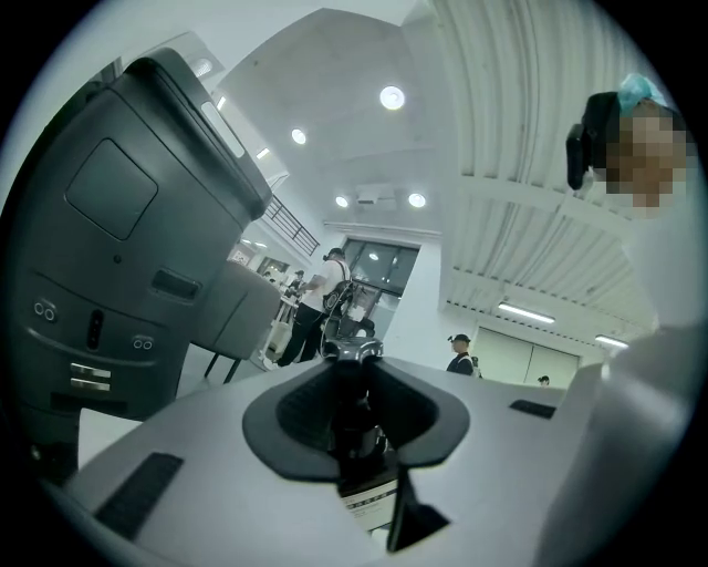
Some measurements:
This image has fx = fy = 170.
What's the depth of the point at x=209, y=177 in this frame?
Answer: Maybe 25.3 centimetres.
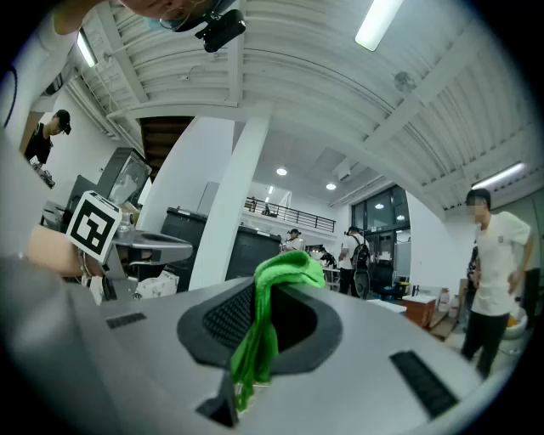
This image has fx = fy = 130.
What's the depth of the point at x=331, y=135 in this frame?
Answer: Maybe 133.2 centimetres.
